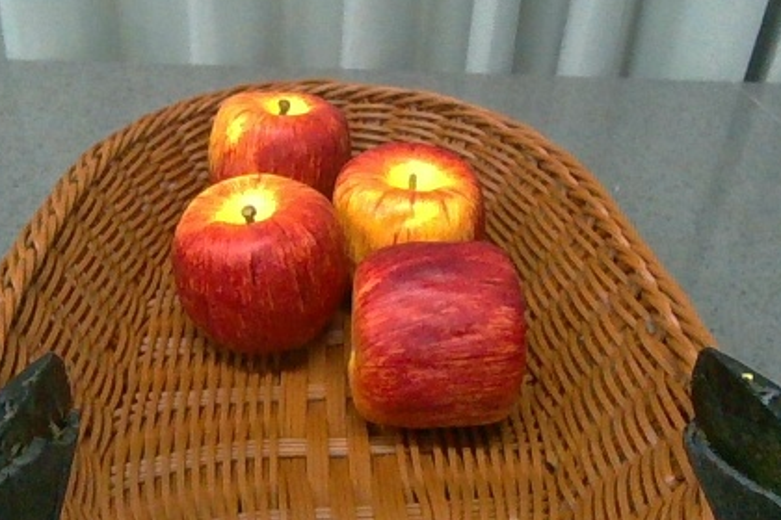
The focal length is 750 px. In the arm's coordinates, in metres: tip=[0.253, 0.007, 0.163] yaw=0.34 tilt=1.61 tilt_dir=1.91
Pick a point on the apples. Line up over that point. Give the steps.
Apples: at (257, 262)
Spot straight below the gripper: below the image
Offset right in the image: about -0.021 m
Offset up in the image: about 0.153 m
Image right, in the arm's axes = (cos(yaw), sin(yaw)) = (cos(0.34), sin(0.34)) = (0.943, 0.333)
Image up, in the arm's axes = (-sin(yaw), cos(yaw)) = (-0.333, 0.943)
Move = offset right * image right + offset up * image up = -0.021 * (0.943, 0.333) + 0.153 * (-0.333, 0.943) = (-0.071, 0.137) m
Goal = tip + move = (0.253, 0.007) + (-0.071, 0.137) = (0.182, 0.144) m
Distance to move = sqrt((-0.071)^2 + 0.137^2) = 0.154 m
Lined up before moving (within 0.02 m)? 0.154 >= 0.02, so no
